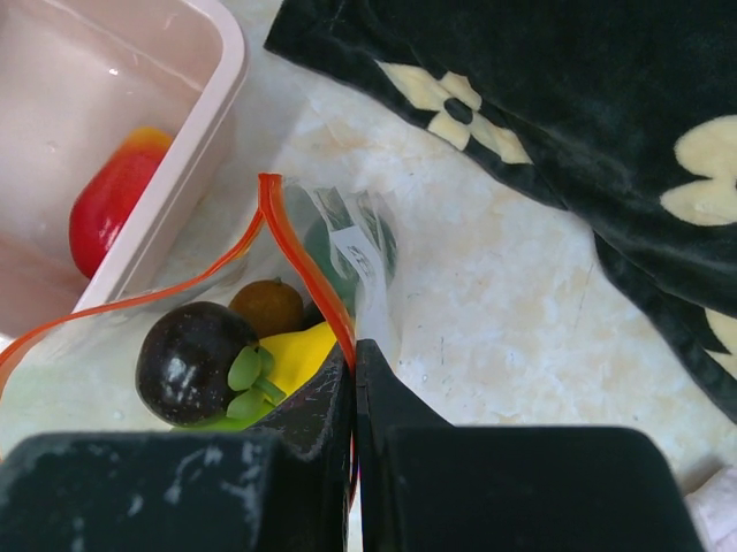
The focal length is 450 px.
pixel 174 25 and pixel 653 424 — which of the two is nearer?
pixel 174 25

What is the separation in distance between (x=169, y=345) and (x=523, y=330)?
1.002 feet

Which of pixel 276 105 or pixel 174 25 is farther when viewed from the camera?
pixel 276 105

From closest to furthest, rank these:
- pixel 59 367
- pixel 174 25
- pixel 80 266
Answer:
pixel 174 25 → pixel 80 266 → pixel 59 367

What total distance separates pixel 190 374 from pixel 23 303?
181 millimetres

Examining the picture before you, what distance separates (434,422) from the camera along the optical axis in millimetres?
79

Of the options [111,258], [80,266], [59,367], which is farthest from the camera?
[59,367]

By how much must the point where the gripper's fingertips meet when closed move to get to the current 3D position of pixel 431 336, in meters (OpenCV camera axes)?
(0.059, 0.030, 0.250)

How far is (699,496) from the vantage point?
0.406 metres

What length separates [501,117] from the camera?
1.297 feet

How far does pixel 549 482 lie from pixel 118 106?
42.8 centimetres

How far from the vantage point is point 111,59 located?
14.40 inches

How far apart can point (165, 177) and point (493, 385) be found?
0.316m

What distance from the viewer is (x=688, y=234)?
313 millimetres

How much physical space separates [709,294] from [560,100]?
0.194m

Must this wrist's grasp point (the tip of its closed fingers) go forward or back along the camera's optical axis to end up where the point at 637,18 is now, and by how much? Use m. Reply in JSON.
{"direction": "forward", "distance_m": 0.096}

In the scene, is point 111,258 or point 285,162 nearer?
point 111,258

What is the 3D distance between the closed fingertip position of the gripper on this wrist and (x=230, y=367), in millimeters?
105

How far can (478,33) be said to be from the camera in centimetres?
30.9

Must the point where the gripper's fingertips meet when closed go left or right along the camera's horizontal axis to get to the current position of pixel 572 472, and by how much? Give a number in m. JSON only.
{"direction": "right", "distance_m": 0.018}

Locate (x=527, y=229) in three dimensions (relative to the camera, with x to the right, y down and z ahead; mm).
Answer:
(147, -47, 415)

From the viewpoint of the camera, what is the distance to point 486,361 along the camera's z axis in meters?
0.406

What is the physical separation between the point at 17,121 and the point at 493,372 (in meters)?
0.446

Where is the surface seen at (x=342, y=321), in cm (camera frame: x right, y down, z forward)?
(-0.7, 1.1, 12.5)

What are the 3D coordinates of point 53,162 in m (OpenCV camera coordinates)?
(-0.252, -0.094, 0.357)

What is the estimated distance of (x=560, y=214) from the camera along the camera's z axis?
0.420 metres

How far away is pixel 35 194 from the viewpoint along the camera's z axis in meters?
0.354
